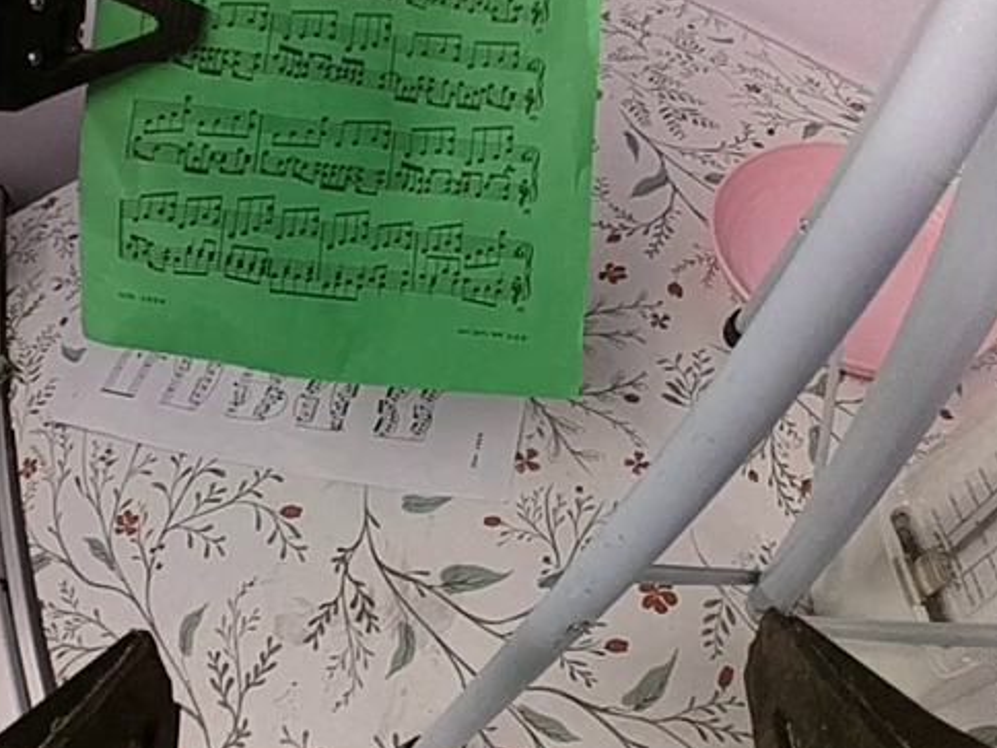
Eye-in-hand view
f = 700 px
From the viewpoint of someone looking back toward the camera, is the pink plate located at (771, 215) on their left or right?
[1] left
[2] right
[1] left
Suppose the image were accidentally flipped left-to-right. On which side of centre would the pink plate located at (771, 215) then be, left or right?
[1] left
[2] right
[1] left
